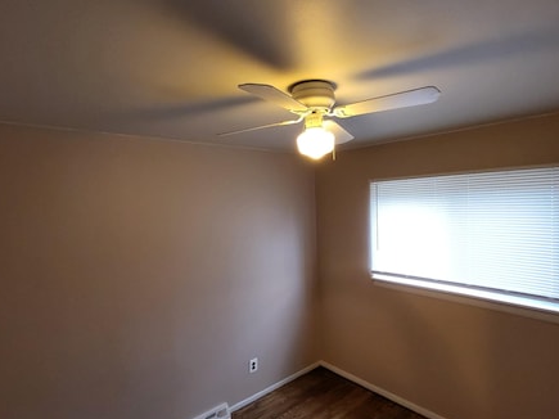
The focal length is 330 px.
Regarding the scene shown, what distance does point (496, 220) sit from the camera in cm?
229

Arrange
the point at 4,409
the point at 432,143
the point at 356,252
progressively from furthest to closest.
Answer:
the point at 356,252 → the point at 432,143 → the point at 4,409

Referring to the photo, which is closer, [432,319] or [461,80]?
[461,80]

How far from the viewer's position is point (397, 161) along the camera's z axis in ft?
9.33

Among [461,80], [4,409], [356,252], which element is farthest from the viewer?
[356,252]

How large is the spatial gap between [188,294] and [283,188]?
1.34 m

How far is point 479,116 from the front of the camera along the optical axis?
6.82ft

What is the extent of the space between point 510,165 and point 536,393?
1534 millimetres

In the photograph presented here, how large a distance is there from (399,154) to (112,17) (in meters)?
2.43

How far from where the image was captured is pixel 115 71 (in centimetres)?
132

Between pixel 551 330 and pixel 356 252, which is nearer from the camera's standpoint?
pixel 551 330

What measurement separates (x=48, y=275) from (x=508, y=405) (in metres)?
3.19

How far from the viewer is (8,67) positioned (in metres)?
1.27

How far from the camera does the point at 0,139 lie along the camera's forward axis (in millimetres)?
1960

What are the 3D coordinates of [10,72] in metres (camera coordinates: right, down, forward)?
(-1.04, -0.53, 1.32)

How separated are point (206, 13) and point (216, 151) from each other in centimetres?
192

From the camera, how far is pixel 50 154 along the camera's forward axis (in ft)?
6.93

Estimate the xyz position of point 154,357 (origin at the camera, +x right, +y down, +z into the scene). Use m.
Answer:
(-0.92, 1.11, 2.51)

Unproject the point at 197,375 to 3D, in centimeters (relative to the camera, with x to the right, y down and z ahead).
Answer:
(-66, 135, 273)

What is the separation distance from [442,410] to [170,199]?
9.05ft

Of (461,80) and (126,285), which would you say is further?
(126,285)

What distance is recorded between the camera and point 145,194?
2479 mm

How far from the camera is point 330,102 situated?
1.45m
